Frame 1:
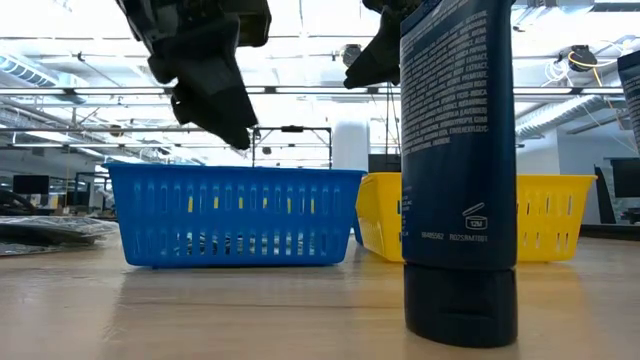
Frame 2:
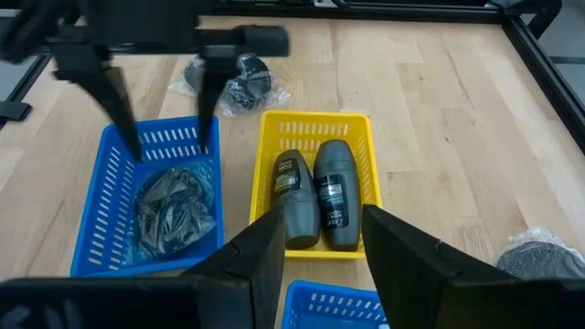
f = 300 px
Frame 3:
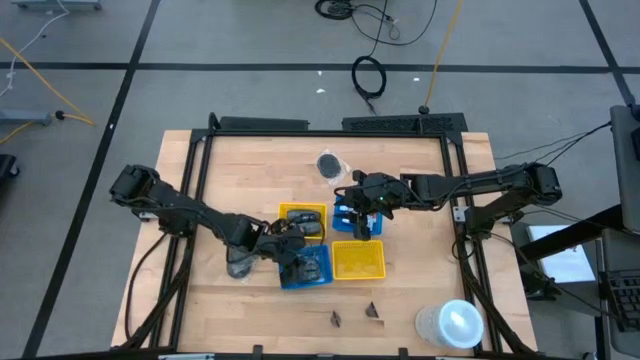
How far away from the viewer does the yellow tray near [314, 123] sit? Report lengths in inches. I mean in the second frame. 12.6 inches
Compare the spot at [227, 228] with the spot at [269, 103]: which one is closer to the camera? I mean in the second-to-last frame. The spot at [227, 228]
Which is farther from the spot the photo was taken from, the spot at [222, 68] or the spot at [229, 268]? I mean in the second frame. The spot at [222, 68]
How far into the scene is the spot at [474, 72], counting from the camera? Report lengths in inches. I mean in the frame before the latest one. 17.5 inches
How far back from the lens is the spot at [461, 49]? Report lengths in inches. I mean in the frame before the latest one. 18.7 inches
